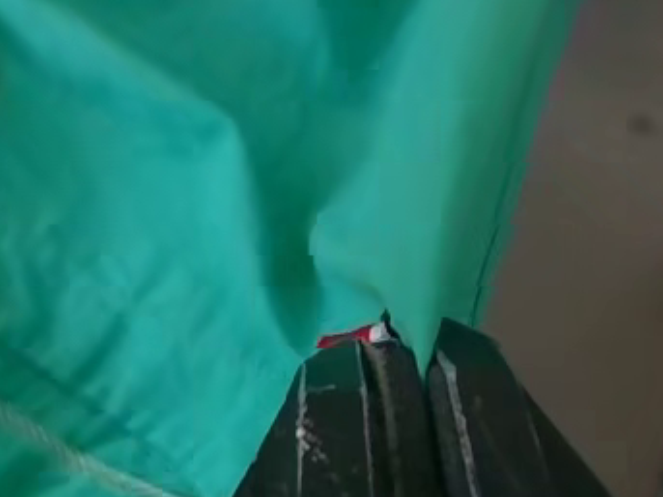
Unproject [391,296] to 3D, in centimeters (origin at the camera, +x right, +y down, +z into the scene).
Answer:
(0.7, 0.6, 8.9)

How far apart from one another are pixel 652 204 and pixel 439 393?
184 millimetres

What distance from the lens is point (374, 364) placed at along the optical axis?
0.08m

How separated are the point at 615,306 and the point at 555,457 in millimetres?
156

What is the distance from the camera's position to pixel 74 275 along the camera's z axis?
0.479ft

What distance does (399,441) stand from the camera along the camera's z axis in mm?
68

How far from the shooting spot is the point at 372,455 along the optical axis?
65 mm

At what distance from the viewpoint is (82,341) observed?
0.455ft

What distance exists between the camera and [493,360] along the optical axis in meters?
0.08

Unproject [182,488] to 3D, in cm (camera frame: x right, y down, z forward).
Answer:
(-2.5, 4.0, 12.3)

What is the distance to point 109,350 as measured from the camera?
0.14 metres

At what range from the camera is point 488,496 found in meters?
0.06

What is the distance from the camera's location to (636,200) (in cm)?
23.1

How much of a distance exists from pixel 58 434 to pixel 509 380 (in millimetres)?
87

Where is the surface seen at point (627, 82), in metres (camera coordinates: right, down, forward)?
(0.096, -0.054, 0.253)
